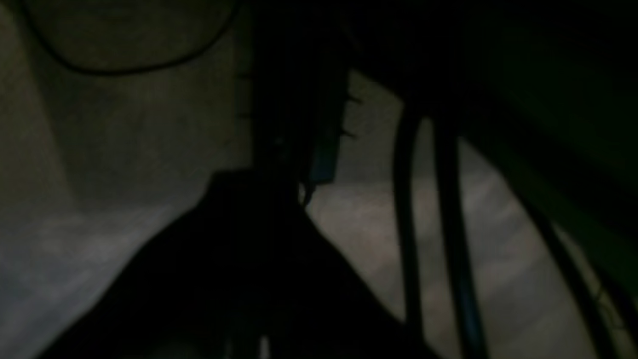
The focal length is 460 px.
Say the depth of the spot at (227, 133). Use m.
0.616 metres.
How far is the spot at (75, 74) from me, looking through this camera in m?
0.537 metres.
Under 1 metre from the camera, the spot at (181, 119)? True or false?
True.
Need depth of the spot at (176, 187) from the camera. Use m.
0.642 metres.
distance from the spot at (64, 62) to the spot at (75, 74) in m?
0.018 metres.
